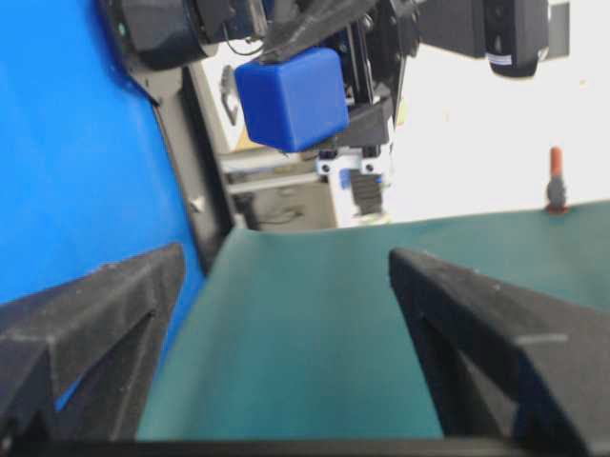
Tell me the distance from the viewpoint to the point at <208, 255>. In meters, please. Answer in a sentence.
The point at <208, 255> has a depth from the camera of 0.895 m.
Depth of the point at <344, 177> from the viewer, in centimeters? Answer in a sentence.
The distance between the lens and the point at <344, 177> is 236.8 cm.
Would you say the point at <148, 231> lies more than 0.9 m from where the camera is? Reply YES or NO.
NO
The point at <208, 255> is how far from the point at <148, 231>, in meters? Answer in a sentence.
Between the point at <148, 231> and the point at <208, 255>, the distance is 0.175 m.
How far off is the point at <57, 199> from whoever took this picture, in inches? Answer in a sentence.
The point at <57, 199> sits 22.3 in from the camera.
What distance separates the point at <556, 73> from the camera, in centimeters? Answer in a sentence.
The point at <556, 73> appears at a camera distance of 287.2 cm.
